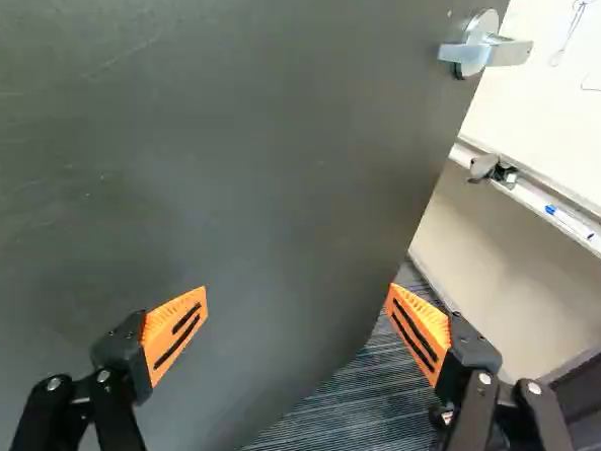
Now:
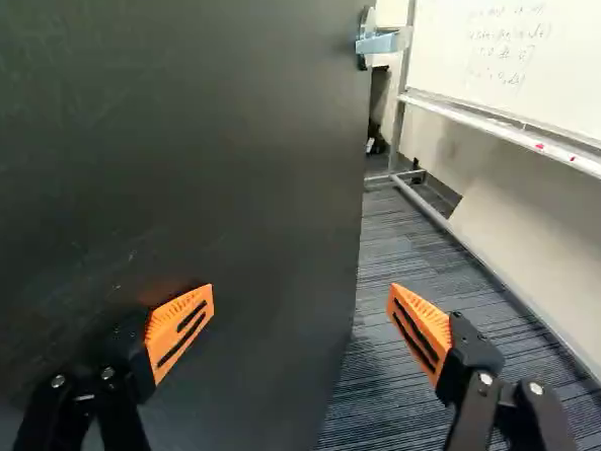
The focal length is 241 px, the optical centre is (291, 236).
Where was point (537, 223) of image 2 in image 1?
[435, 205]
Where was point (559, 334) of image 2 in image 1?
[441, 291]
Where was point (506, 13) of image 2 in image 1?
hidden
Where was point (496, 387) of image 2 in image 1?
on the gripper
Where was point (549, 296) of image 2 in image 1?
[438, 263]
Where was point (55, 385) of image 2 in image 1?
on the gripper
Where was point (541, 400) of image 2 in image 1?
on the gripper
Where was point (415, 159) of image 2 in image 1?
hidden
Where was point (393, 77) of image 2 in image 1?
hidden
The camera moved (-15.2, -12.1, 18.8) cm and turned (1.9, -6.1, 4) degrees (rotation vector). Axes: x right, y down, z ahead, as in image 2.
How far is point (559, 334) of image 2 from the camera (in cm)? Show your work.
In image 1: (441, 291)
Lens distortion: too large to triangulate
Estimated depth ≈ 86.3 cm
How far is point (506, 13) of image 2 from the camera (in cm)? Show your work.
In image 1: hidden, so can't triangulate
Estimated depth ≈ 81.7 cm
